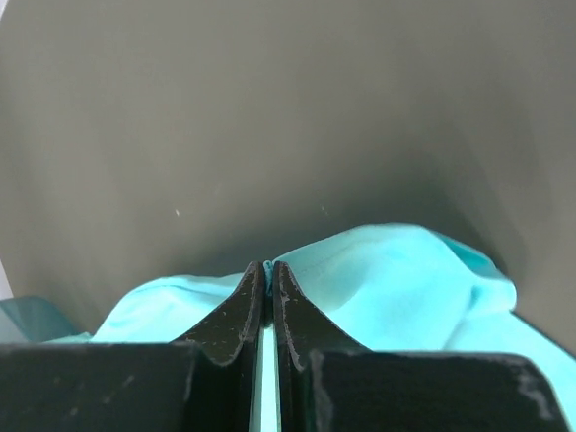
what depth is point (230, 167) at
0.36 metres

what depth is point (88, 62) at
0.47 metres

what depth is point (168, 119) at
0.40 metres

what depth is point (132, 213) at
0.47 metres

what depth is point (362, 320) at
0.28 metres

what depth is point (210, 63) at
0.35 metres

